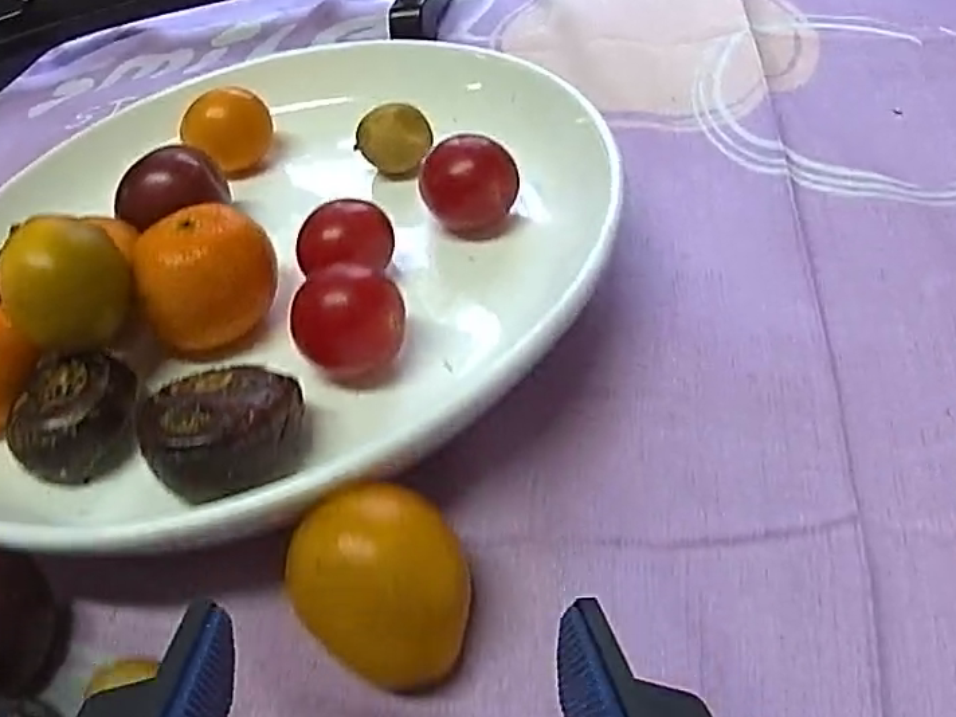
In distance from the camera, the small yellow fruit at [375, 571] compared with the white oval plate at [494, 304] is closer.
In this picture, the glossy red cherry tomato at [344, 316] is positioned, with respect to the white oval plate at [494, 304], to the left.
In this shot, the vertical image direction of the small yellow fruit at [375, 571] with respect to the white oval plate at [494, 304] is down.
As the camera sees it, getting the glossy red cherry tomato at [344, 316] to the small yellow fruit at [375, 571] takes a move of 0.9 centimetres to the right, 5.4 centimetres down and 5.7 centimetres back.
